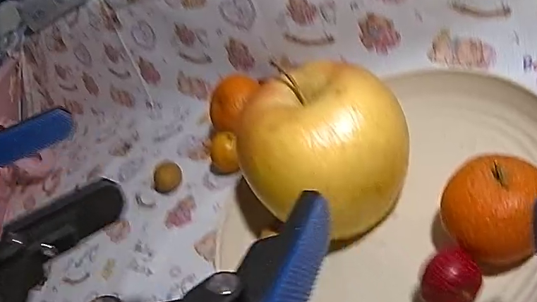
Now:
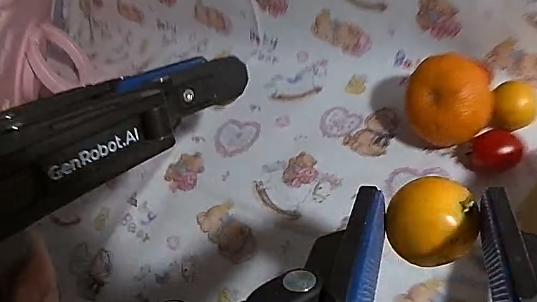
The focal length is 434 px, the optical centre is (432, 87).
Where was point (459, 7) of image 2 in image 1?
[247, 44]
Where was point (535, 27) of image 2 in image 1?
[293, 42]
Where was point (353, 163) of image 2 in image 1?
[191, 167]
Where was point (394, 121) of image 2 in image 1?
hidden
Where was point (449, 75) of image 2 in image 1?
[227, 88]
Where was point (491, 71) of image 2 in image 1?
hidden
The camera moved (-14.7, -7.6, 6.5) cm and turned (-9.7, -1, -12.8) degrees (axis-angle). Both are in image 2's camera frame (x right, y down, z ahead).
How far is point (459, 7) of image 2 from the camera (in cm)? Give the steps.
Same point in image 1: (247, 44)
Lens distortion: too large to triangulate
Depth ≈ 26.1 cm
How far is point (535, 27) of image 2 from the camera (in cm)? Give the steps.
Same point in image 1: (293, 42)
Lens distortion: too large to triangulate
Depth ≈ 24.9 cm
